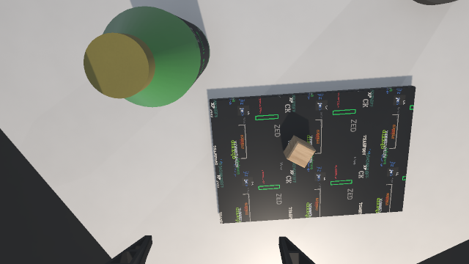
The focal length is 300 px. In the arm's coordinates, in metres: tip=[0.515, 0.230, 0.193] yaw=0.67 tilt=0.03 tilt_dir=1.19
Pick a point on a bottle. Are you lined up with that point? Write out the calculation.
Bottle: at (134, 61)
Spot straight below the gripper: (222, 128)
Offset right in the picture: about -0.036 m
Offset up in the picture: about 0.088 m
Picture right, in the arm's axes = (cos(yaw), sin(yaw)) = (cos(0.67), sin(0.67)) = (0.784, 0.621)
Picture up, in the arm's axes = (-sin(yaw), cos(yaw)) = (-0.621, 0.784)
Move = offset right * picture right + offset up * picture up = -0.036 * (0.784, 0.621) + 0.088 * (-0.621, 0.784) = (-0.083, 0.047) m
Goal = tip + move = (0.515, 0.230) + (-0.083, 0.047) = (0.432, 0.277) m
Distance to move = sqrt((-0.083)^2 + 0.047^2) = 0.095 m
Lined up (within 0.02 m)? 0.095 >= 0.02, so no
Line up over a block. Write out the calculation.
Block: at (299, 151)
Spot straight below the gripper: (222, 128)
Offset right in the picture: about 0.084 m
Offset up in the picture: about -0.019 m
Picture right, in the arm's axes = (cos(yaw), sin(yaw)) = (cos(0.67), sin(0.67)) = (0.784, 0.621)
Picture up, in the arm's axes = (-sin(yaw), cos(yaw)) = (-0.621, 0.784)
Move = offset right * picture right + offset up * picture up = 0.084 * (0.784, 0.621) + (-0.019) * (-0.621, 0.784) = (0.078, 0.037) m
Goal = tip + move = (0.515, 0.230) + (0.078, 0.037) = (0.593, 0.267) m
Distance to move = sqrt(0.078^2 + 0.037^2) = 0.086 m
Lined up to begin with (within 0.02 m)? 0.086 >= 0.02, so no
